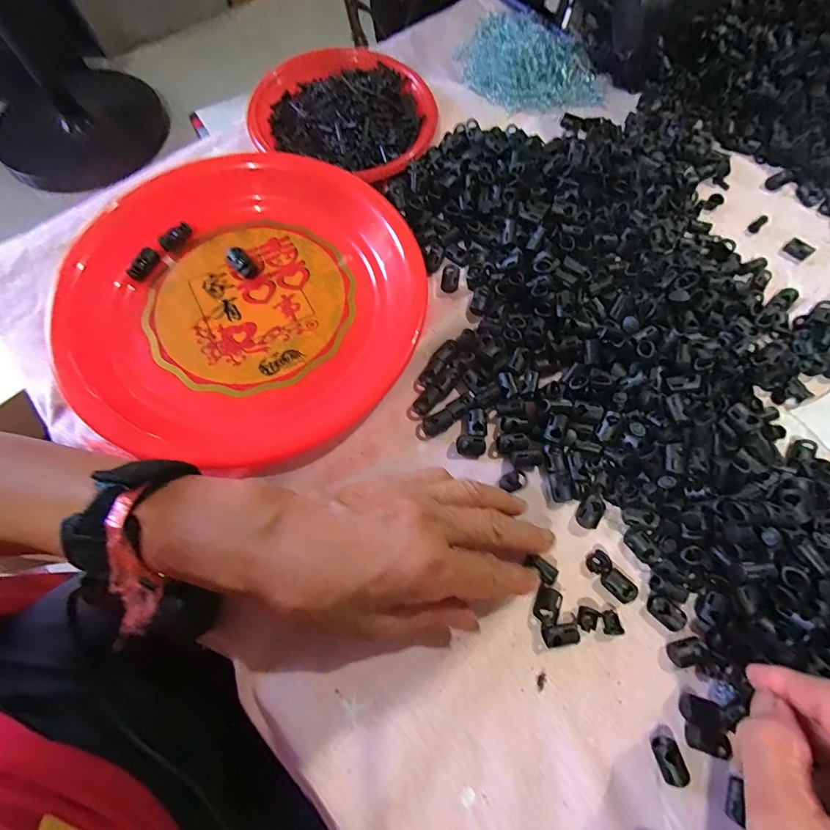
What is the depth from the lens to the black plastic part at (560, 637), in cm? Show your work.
Opposite edges: (542, 638), (579, 631)
Real span across the line of sight ≈ 2.2 cm
Apparent span = √((579 − 542)² + (638 − 631)²) = 38 px
Focal length ≈ 410 px
Distance = focal length × real span / apparent span = 410 × 2.2 / 38 = 23.7 cm
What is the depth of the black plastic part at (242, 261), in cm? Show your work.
Opposite edges: (228, 249), (255, 277)
Real span across the line of sight ≈ 3.0 cm
Apparent span = √((255 − 228)² + (277 − 249)²) = 39 px
Distance = focal length × real span / apparent span = 410 × 3.0 / 39 = 31.5 cm
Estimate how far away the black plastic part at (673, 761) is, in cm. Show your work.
Opposite edges: (659, 734), (681, 788)
Real span across the line of sight ≈ 3.2 cm
Apparent span = √((681 − 659)² + (788 − 734)²) = 58 px
Distance = focal length × real span / apparent span = 410 × 3.2 / 58 = 22.6 cm
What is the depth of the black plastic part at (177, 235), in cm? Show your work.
Opposite edges: (161, 249), (191, 227)
Real span across the line of sight ≈ 3.0 cm
Apparent span = √((191 − 161)² + (249 − 227)²) = 37 px
Distance = focal length × real span / apparent span = 410 × 3.0 / 37 = 33.2 cm
